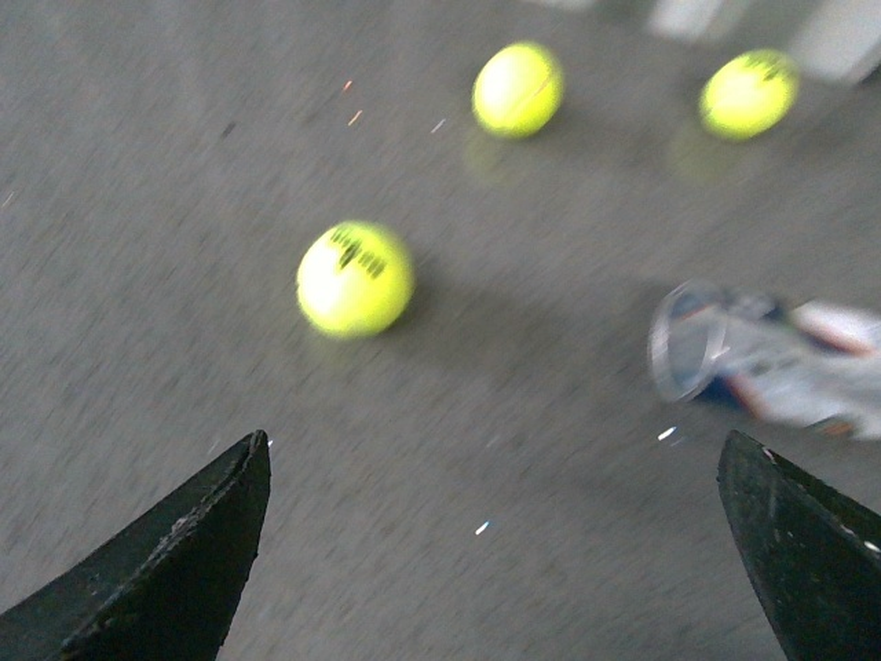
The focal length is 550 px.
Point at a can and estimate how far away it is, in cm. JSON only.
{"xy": [771, 360], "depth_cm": 32.8}
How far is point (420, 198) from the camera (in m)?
0.427
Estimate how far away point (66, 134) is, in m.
0.410
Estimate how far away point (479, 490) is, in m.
0.328
